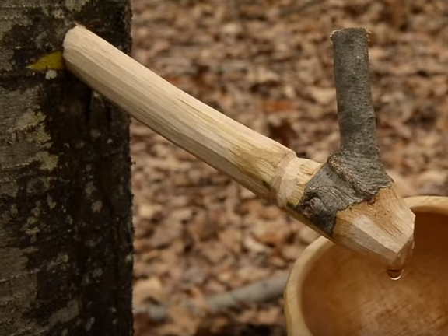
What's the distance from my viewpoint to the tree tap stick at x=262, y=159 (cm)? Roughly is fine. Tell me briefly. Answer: The camera is separated from the tree tap stick at x=262, y=159 by 43 centimetres.
